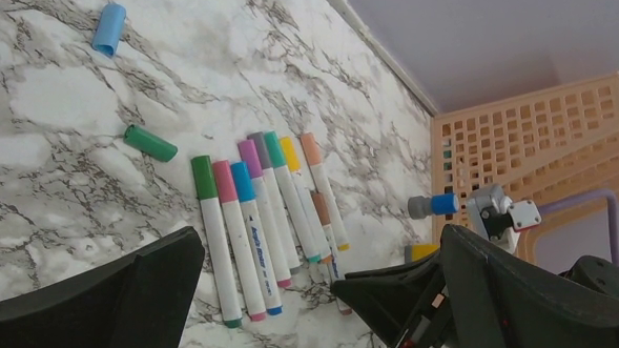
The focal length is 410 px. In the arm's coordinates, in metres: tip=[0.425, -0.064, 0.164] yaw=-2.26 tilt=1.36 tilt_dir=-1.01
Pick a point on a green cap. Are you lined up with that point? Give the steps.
Green cap: pixel (202, 167)
Spot straight below the gripper: (107, 264)
Gap right in the picture ≈ 0.049 m
Gap up in the picture ≈ 0.070 m
Picture right, in the arm's axes = (cos(yaw), sin(yaw)) = (cos(-2.26), sin(-2.26)) = (-0.636, -0.772)
Picture up, in the arm's axes = (-sin(yaw), cos(yaw)) = (0.772, -0.636)
Move = gap right × picture right + gap up × picture up = 0.049 × (-0.636, -0.772) + 0.070 × (0.772, -0.636) = (0.023, -0.082) m
Goal = tip + move = (0.425, -0.064) + (0.023, -0.082) = (0.448, -0.146) m
Length of the move = √(0.023² + (-0.082)²) = 0.085 m
Lined up (within 0.02 m)? 0.085 ≥ 0.02, so no
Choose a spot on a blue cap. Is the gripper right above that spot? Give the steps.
Blue cap: pixel (239, 169)
Spot straight below the gripper: (107, 264)
Gap right in the picture ≈ 0.081 m
Gap up in the picture ≈ 0.077 m
Picture right, in the arm's axes = (cos(yaw), sin(yaw)) = (cos(-2.26), sin(-2.26)) = (-0.636, -0.772)
Picture up, in the arm's axes = (-sin(yaw), cos(yaw)) = (0.772, -0.636)
Move = gap right × picture right + gap up × picture up = 0.081 × (-0.636, -0.772) + 0.077 × (0.772, -0.636) = (0.008, -0.112) m
Goal = tip + move = (0.425, -0.064) + (0.008, -0.112) = (0.433, -0.176) m
Length of the move = √(0.008² + (-0.112)²) = 0.112 m
Lined up (within 0.02 m)? 0.112 ≥ 0.02, so no
